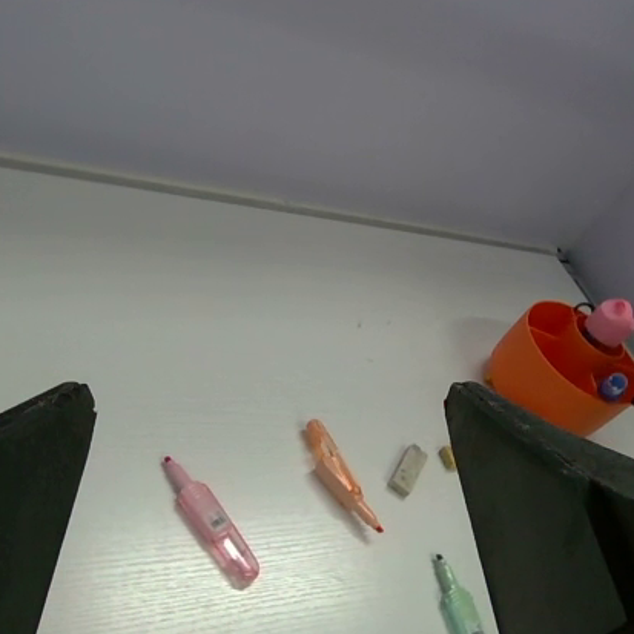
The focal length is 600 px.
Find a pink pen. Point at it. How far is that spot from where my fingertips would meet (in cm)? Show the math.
Where the fingertips would meet: at (267, 395), depth ≈ 14.9 cm
Pink pen: at (211, 521), depth ≈ 45.9 cm
Forward = object depth - fingertip depth = 45.9 - 14.9 = 31.0 cm
Right of the fingertips ≈ -5.6 cm
Down from the fingertips ≈ 13.1 cm
Straight-line distance = sqrt(forward^2 + right^2 + down^2) = sqrt(31.0^2 + (-5.6)^2 + 13.1^2) = 34.1 cm
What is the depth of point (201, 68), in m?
0.666
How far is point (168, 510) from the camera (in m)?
0.462
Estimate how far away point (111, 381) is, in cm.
51.9
